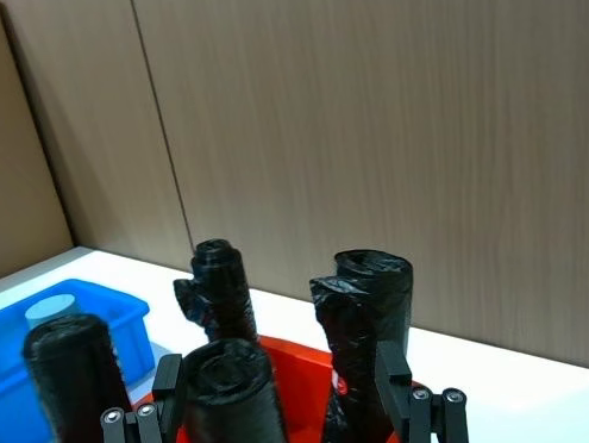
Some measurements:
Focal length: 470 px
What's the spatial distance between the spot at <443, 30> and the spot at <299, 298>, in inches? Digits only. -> 13.8
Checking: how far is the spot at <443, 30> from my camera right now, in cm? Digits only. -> 37.7
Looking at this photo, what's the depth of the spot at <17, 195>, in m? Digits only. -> 0.855
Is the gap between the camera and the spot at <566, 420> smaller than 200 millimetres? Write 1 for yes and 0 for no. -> 0
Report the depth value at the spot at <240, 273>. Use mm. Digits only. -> 334
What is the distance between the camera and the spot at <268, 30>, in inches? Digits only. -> 19.0
